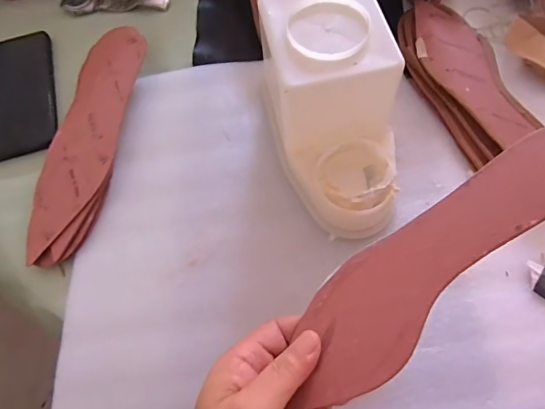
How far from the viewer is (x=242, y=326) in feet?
1.170

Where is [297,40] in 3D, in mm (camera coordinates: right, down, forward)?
(20, -129, 332)

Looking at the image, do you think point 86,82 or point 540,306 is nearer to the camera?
point 540,306

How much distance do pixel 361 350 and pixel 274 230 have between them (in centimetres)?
15.2

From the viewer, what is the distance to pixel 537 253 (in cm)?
35.2

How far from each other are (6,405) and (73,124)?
0.374 metres

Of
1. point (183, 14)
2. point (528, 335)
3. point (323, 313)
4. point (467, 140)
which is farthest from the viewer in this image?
point (183, 14)

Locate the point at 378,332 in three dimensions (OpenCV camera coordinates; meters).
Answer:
(0.065, 0.078, 0.258)

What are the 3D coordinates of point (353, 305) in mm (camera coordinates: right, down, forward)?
(52, 65, 273)

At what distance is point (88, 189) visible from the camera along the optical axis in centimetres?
41.4

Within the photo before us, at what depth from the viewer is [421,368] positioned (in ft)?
1.054

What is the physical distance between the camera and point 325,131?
347 mm

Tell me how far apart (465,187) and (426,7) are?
0.955ft

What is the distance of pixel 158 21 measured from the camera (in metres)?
0.531

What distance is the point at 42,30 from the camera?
21.36 inches

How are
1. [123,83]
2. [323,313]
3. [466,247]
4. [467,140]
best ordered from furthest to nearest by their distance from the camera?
1. [123,83]
2. [467,140]
3. [323,313]
4. [466,247]

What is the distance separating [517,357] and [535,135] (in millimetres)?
177

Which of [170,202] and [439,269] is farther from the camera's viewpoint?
[170,202]

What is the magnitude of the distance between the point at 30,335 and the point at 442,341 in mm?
540

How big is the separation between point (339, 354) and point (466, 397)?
0.403 feet

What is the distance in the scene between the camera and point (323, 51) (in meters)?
0.326

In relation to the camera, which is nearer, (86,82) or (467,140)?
(467,140)

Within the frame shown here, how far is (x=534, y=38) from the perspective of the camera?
0.419 metres
